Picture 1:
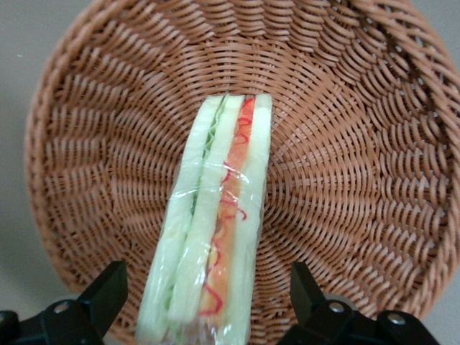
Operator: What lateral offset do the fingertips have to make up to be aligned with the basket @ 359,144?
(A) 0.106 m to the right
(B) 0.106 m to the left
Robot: A
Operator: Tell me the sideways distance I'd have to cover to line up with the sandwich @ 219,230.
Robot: 0.006 m to the right
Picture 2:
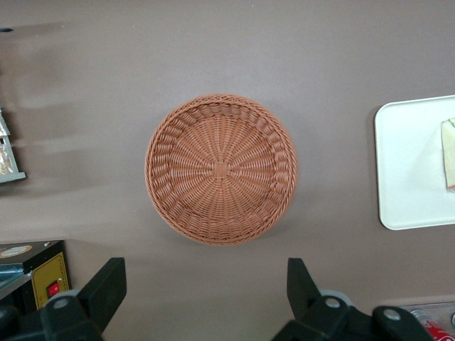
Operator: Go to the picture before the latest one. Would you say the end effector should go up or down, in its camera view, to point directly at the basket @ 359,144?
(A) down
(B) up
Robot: B
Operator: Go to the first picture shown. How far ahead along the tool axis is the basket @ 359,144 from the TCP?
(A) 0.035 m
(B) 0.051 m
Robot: B
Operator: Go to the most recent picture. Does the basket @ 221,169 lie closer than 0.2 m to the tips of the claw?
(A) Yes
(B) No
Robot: B
